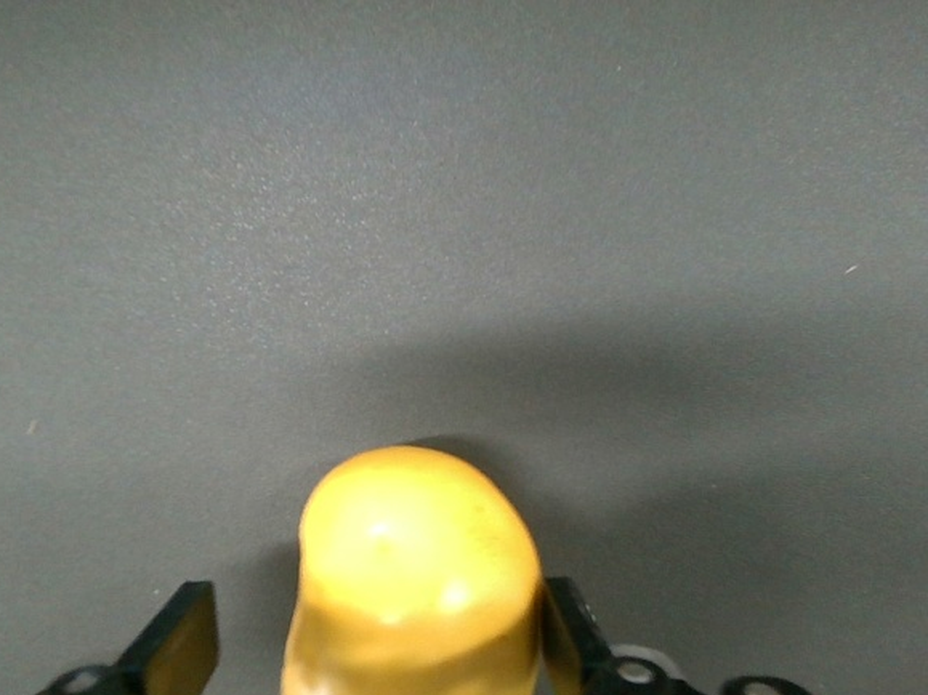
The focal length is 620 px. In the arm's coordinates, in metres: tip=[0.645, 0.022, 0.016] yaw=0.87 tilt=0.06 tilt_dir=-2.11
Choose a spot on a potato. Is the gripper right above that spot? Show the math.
Potato: pixel (407, 591)
Spot straight below the gripper: (381, 625)
Gap right in the image ≈ 0.010 m
Gap up in the image ≈ 0.024 m
Image right, in the arm's axes = (cos(yaw), sin(yaw)) = (cos(0.87), sin(0.87)) = (0.645, 0.764)
Image up, in the arm's axes = (-sin(yaw), cos(yaw)) = (-0.764, 0.645)
Move = gap right · image right + gap up · image up = 0.010 · (0.645, 0.764) + 0.024 · (-0.764, 0.645) = (-0.012, 0.023) m
Target = tip + move = (0.645, 0.022) + (-0.012, 0.023) = (0.633, 0.045) m
Length of the move = √((-0.012)² + 0.023²) = 0.026 m
Lined up (within 0.02 m)? 0.026 ≥ 0.02, so no
